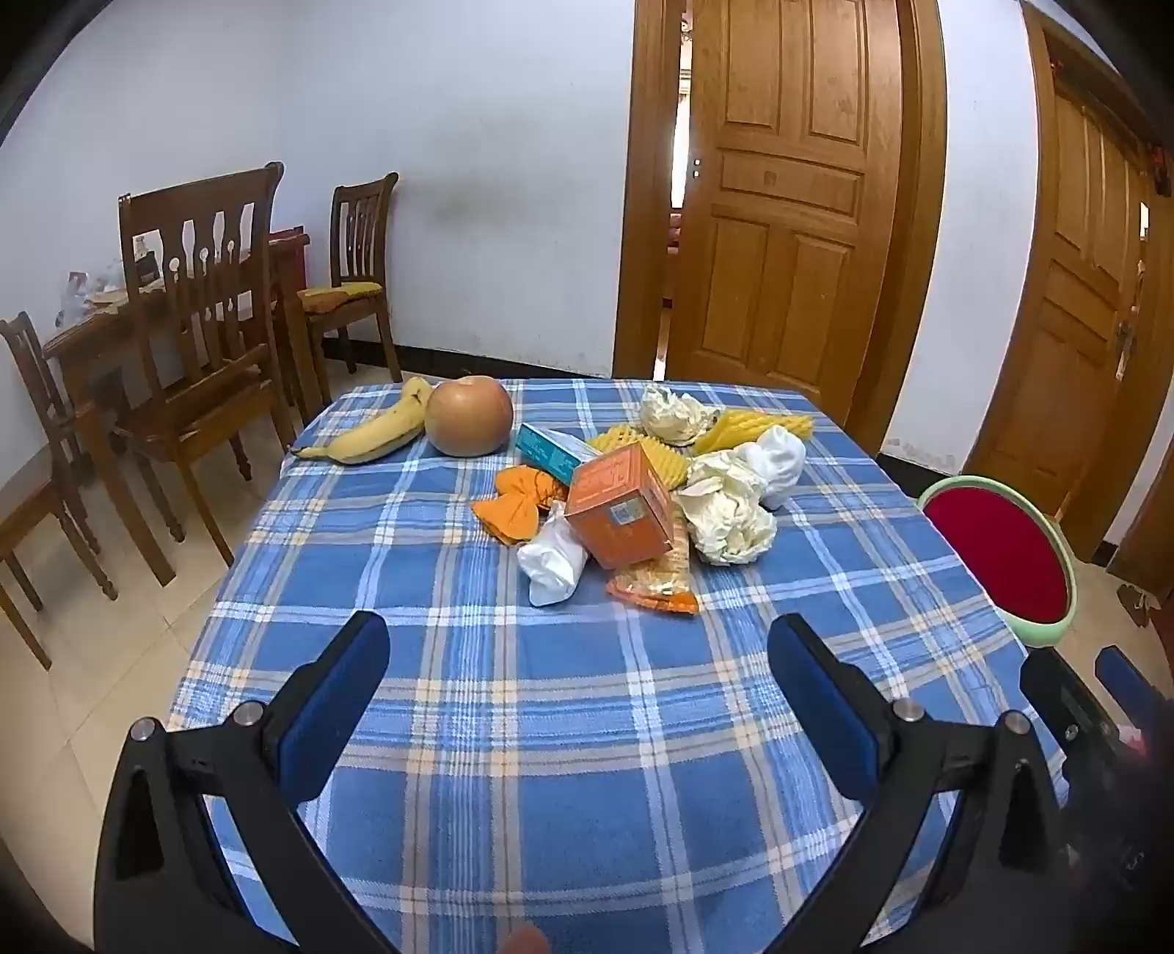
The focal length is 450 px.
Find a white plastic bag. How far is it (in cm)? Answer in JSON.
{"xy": [552, 558], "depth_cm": 23.7}
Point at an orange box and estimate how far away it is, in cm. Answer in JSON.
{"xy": [617, 501], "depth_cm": 22.5}
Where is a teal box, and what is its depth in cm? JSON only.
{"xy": [556, 452], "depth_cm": 30.9}
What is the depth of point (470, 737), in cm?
17.9
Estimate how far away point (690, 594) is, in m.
0.24
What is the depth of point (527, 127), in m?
1.18
